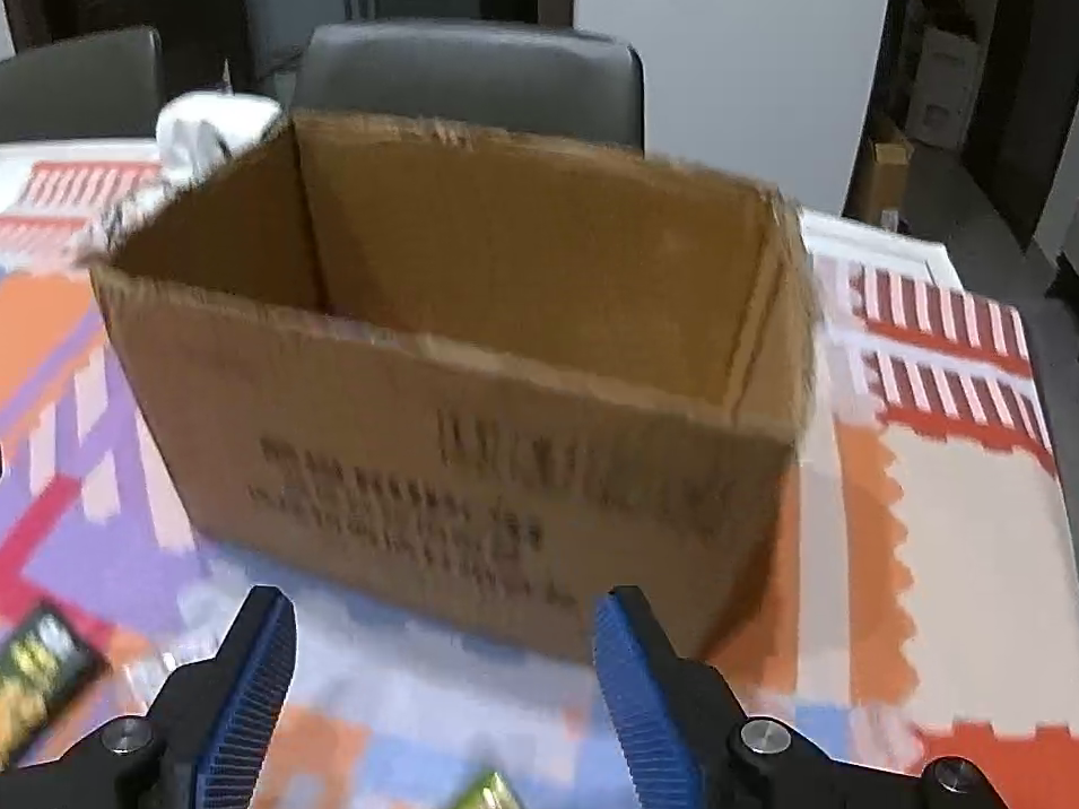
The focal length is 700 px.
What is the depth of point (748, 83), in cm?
113.1
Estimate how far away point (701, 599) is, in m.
0.203
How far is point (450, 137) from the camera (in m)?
0.289
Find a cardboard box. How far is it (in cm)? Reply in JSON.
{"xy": [480, 376], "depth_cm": 17.4}
